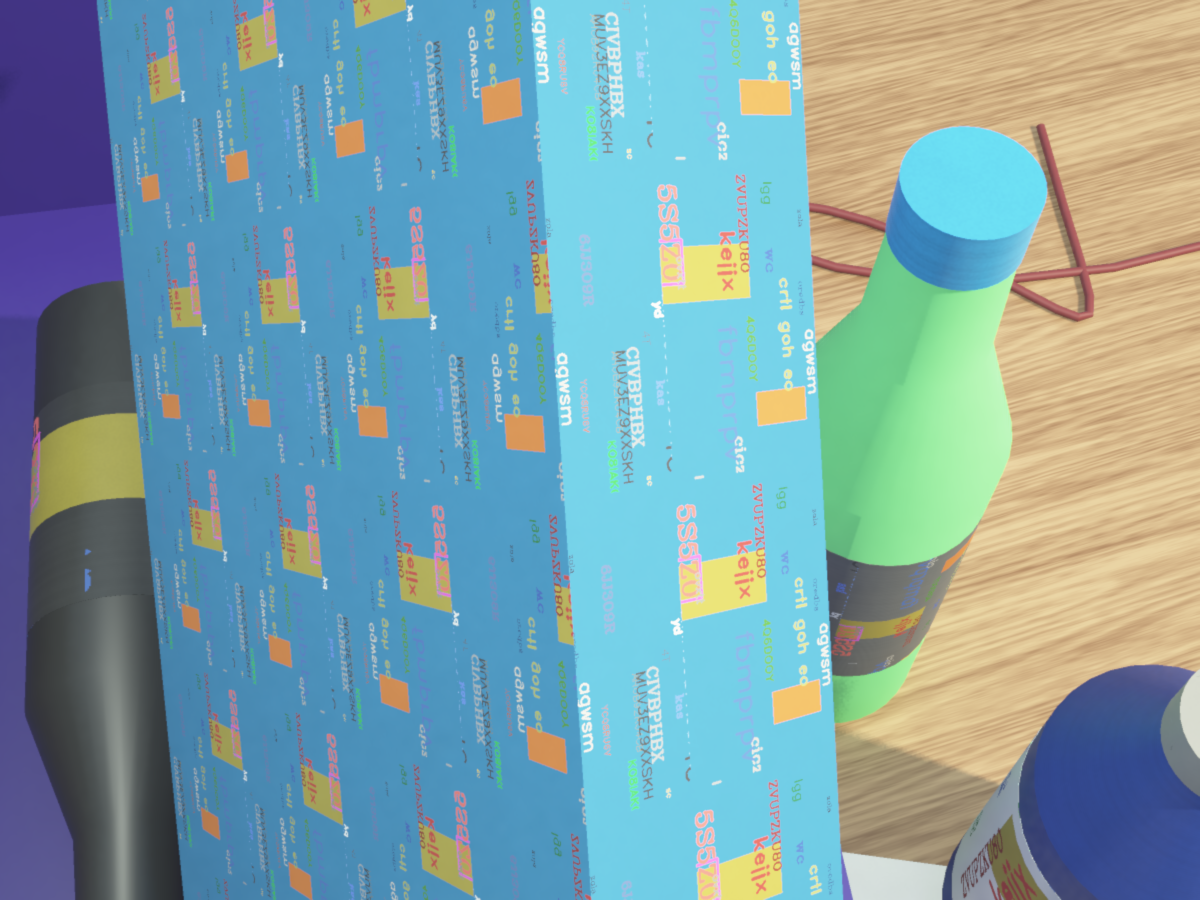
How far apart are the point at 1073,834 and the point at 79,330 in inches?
13.24

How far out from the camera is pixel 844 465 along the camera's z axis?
377mm

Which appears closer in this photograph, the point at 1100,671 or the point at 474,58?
the point at 474,58

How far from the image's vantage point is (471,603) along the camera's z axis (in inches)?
10.87

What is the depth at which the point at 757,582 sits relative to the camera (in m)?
0.273

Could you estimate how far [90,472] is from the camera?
0.473 metres

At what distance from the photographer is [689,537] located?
0.264m

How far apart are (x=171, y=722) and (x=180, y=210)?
5.43 inches

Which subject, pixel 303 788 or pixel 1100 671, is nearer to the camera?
pixel 303 788

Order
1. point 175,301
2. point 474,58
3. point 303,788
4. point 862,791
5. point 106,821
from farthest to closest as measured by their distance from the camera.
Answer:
point 862,791
point 106,821
point 175,301
point 303,788
point 474,58

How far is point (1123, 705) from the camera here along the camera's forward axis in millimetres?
366

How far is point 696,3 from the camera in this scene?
0.850 feet

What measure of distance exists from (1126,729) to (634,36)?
20.5 centimetres

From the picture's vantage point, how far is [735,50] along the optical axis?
10.41 inches

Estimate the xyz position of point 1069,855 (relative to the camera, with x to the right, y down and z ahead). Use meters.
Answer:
(0.110, 0.095, 0.364)

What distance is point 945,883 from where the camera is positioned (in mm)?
470

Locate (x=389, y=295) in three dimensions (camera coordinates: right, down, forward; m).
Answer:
(-0.039, -0.029, 0.288)

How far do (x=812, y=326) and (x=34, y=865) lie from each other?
0.322 metres

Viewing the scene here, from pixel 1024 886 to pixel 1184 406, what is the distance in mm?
237

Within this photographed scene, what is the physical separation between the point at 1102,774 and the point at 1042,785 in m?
0.018

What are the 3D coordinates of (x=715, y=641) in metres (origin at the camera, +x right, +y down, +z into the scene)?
(0.020, 0.033, 0.268)

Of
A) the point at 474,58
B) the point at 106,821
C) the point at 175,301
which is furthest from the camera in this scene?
the point at 106,821
